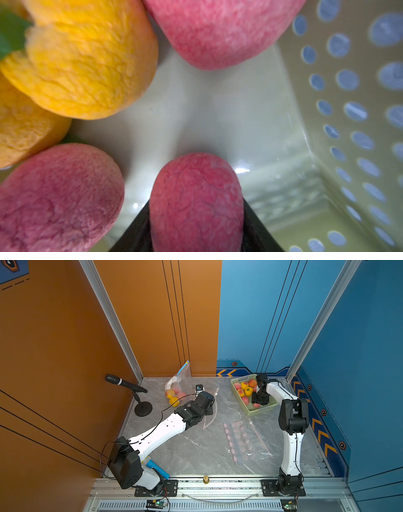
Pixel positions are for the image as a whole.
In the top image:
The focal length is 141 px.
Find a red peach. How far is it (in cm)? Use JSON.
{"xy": [196, 196], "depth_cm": 6.8}
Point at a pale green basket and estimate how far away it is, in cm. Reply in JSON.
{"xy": [326, 152], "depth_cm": 9.5}
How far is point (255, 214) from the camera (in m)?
0.07
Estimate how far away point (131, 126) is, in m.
0.10
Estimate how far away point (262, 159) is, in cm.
10.9
